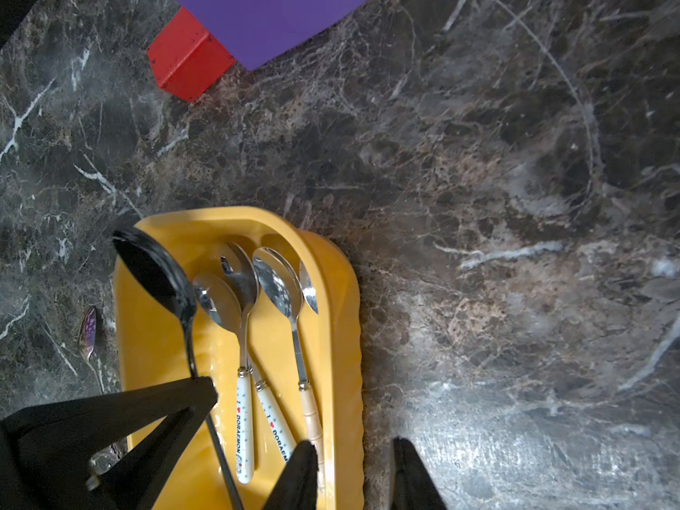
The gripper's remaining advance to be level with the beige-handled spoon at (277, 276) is 11.1 cm.
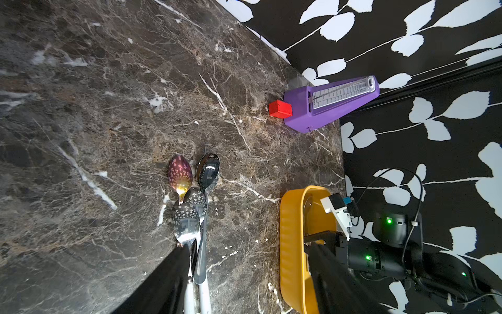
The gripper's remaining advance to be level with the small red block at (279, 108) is 35.5 cm.
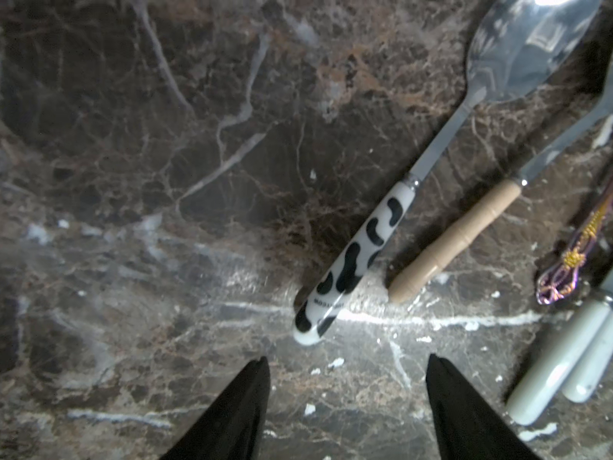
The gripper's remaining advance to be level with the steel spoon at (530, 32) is 6.3 cm.
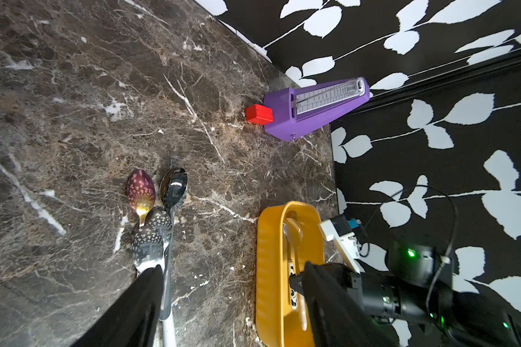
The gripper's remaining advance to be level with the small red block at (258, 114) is 35.8 cm.
